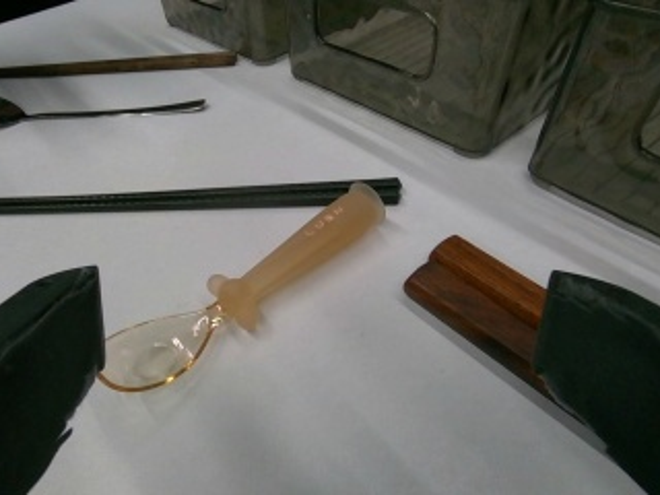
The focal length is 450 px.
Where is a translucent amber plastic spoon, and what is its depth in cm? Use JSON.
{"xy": [155, 349], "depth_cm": 16.9}
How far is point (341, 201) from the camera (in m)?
0.189
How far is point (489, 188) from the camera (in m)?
0.204
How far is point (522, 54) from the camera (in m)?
0.191
